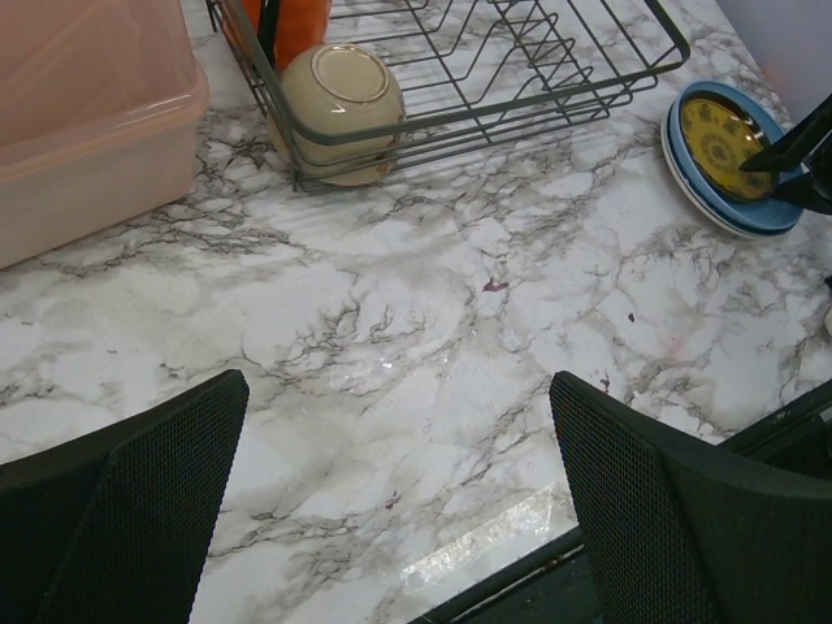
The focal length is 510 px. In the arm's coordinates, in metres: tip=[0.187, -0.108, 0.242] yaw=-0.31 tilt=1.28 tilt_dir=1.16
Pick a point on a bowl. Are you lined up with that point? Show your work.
Bowl: at (339, 90)
Going straight down, the gripper lands at: (312, 468)
Error right in the picture ≈ -0.009 m (as if seen from straight overhead; perspective puts the point's pixel right of the landing spot)
Error up in the picture ≈ 0.252 m
Picture right, in the arm's axes = (cos(yaw), sin(yaw)) = (cos(-0.31), sin(-0.31)) = (0.952, -0.305)
Picture up, in the arm's axes = (-sin(yaw), cos(yaw)) = (0.305, 0.952)
Move = error right × picture right + error up × picture up = -0.009 × (0.952, -0.305) + 0.252 × (0.305, 0.952) = (0.068, 0.243) m
New position = tip + move = (0.187, -0.108) + (0.068, 0.243) = (0.255, 0.135) m
Length of the move = √(0.068² + 0.243²) = 0.252 m
Lined up (within 0.02 m)? 0.252 ≥ 0.02, so no
